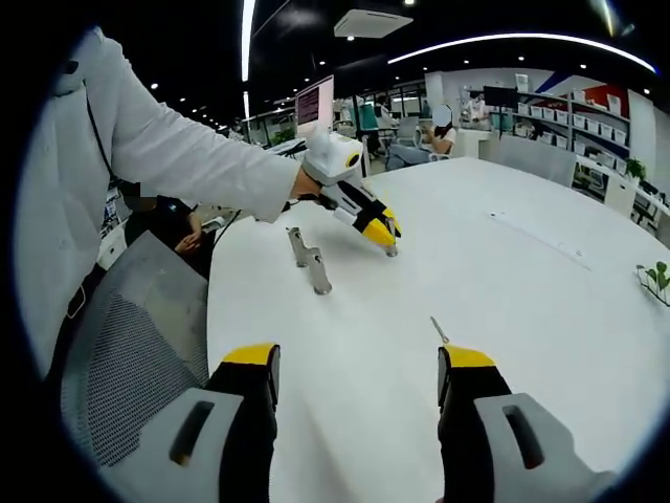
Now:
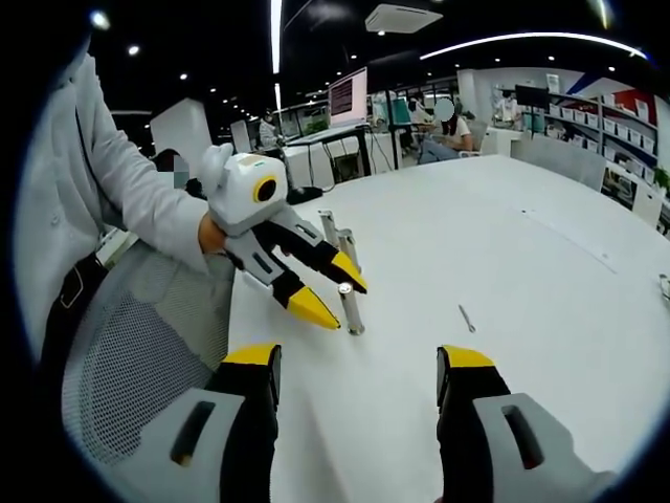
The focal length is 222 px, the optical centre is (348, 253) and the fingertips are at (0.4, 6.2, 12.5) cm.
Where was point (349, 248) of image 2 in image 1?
[317, 267]
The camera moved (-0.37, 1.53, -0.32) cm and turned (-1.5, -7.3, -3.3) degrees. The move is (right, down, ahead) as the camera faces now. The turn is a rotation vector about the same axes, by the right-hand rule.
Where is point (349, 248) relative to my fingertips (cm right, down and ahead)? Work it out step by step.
Same point in image 1: (317, 267)
Lens distortion: small
Without the rotation = (317, 267) rotated by (1.5, 7.3, 3.3) degrees = (345, 260)
Disparity in y = 260 - 248 = 12 px
Pixels from centre = 260 - 253 = 7 px
Depth = (focal length * move down - pixels from centre * move ahead) / disparity = (222 * 1.53 - 7 * (-0.32)) / 12 = (339.66 - (-2.24)) / 12 = 341.9 / 12 = 28.5 cm
Right of the camera = (x - centre x) * depth / focal length = (349 - 348) * 28.5 / 222 = 0.1 cm
Down from the camera = (y - centre y) * depth / focal length = (248 - 253) * 28.5 / 222 = -0.6 cm
Offset = (right, down, depth) - fingertips = (0.1, -0.6, 28.5) - (0.4, 6.2, 12.5) = (-0.3, -6.8, 16.0) cm
Between the fingers? no
